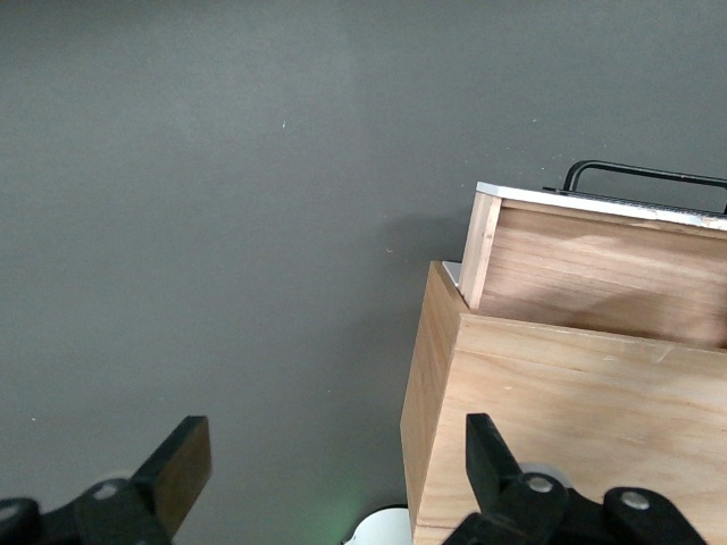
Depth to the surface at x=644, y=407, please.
About 40.5 centimeters from the camera.
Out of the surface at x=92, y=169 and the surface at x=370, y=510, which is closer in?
That would be the surface at x=92, y=169.
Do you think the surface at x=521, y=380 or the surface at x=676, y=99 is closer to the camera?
The surface at x=521, y=380.
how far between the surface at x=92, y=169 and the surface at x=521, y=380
My estimate is 56.5 centimeters.
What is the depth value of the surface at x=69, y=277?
59.6 centimeters or so.
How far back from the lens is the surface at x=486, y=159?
About 54.9 centimeters.
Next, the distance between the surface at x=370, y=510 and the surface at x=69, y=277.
Around 56.2 centimeters, point to point.
